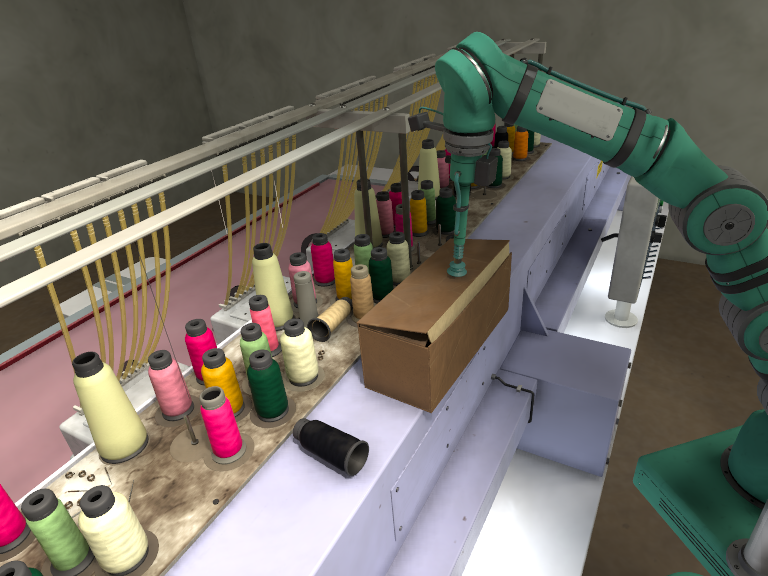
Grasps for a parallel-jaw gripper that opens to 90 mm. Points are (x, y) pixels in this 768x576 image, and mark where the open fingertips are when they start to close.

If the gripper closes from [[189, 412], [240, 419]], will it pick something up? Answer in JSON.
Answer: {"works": true}

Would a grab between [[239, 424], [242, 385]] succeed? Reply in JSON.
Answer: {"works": false, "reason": "slips"}

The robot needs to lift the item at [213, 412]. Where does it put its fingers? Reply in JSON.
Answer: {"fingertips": [[194, 428], [236, 396]]}

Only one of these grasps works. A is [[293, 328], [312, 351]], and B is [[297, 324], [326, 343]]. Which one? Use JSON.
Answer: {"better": "A", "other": "slips"}

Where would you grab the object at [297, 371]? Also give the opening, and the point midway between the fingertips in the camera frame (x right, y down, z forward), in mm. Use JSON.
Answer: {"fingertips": [[275, 348], [316, 332]], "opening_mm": 70, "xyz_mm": [-139, 84, 840]}

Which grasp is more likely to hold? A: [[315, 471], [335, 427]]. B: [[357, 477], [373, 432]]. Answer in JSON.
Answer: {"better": "A", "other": "slips"}

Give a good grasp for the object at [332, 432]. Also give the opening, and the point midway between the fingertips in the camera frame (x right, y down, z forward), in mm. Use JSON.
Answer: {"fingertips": [[313, 472], [349, 432]], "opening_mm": 81, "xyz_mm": [-72, 227, 731]}

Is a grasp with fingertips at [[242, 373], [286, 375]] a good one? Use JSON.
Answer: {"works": true}

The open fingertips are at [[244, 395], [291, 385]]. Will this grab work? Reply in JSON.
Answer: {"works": false, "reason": "misses"}

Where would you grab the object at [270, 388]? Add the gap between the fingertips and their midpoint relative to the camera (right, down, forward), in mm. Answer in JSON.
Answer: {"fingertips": [[241, 380], [286, 368]], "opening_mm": 67, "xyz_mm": [-175, 127, 772]}

